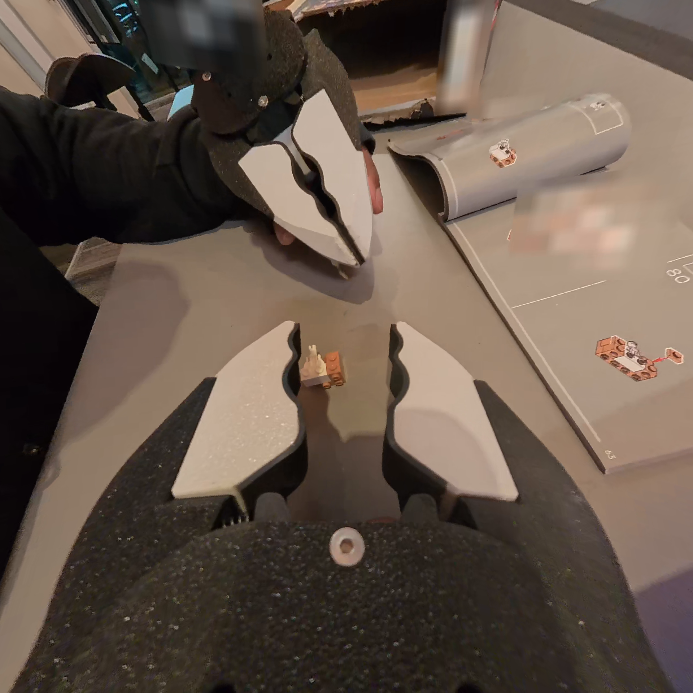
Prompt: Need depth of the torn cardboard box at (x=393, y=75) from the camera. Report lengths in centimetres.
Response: About 38.7 cm from the camera.

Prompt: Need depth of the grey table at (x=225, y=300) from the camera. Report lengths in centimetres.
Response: About 24.3 cm from the camera.

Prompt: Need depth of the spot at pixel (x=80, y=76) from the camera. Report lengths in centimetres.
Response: About 36.8 cm from the camera.

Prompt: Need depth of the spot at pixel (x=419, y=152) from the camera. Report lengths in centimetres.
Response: About 24.7 cm from the camera.

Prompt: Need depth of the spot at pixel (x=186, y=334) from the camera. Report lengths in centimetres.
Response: About 23.2 cm from the camera.

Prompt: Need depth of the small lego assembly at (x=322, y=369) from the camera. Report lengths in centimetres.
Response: About 17.0 cm from the camera.

